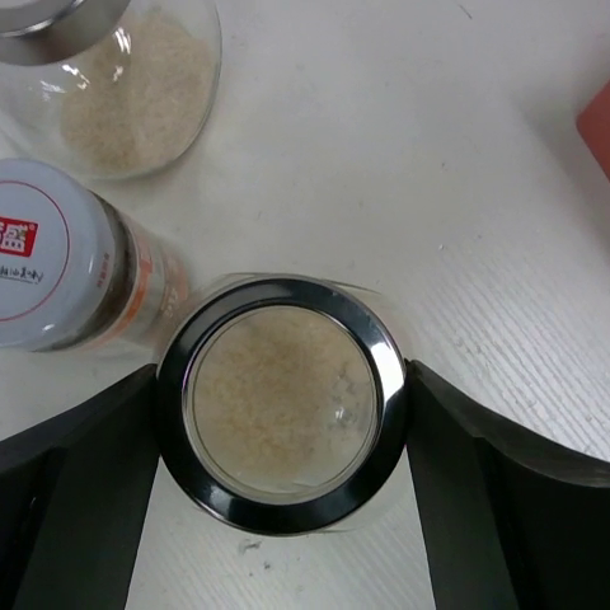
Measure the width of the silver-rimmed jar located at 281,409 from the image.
2.5 inches
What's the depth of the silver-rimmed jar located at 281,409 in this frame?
5.1 inches
